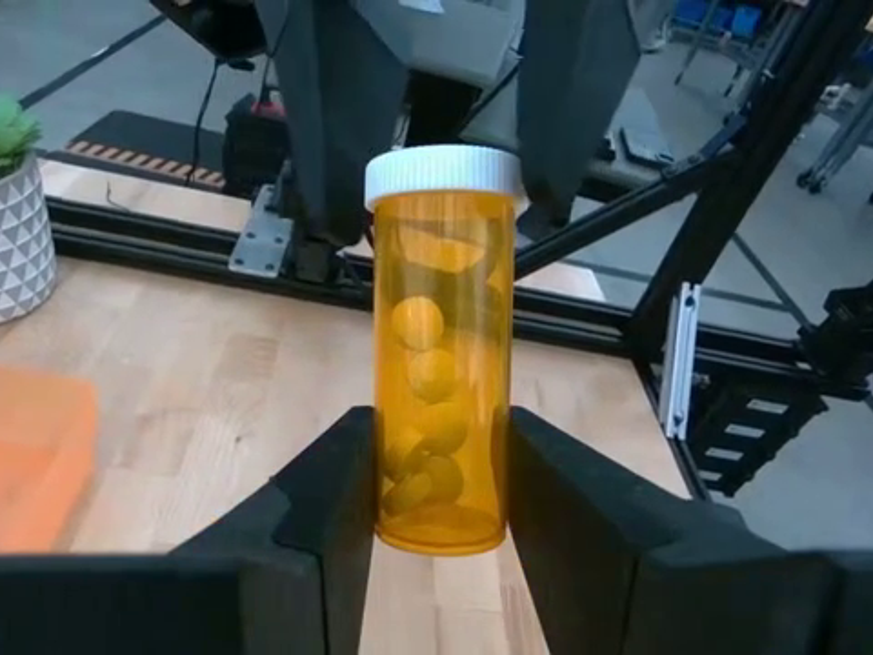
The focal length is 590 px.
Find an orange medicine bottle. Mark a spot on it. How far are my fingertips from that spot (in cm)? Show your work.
Where the fingertips would meet: at (440, 436), depth ≈ 11.0 cm
Orange medicine bottle: at (441, 188), depth ≈ 8.8 cm
Forward = object depth - fingertip depth = 8.8 - 11.0 = -2.2 cm
Right of the fingertips ≈ -0.2 cm
Down from the fingertips ≈ -4.1 cm
Distance = √(forward² + right² + down²) = √((-2.2)² + (-0.2)² + (-4.1)²) = 4.7 cm
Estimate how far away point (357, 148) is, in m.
0.111
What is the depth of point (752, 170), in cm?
50.2
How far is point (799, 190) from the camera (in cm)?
389.5
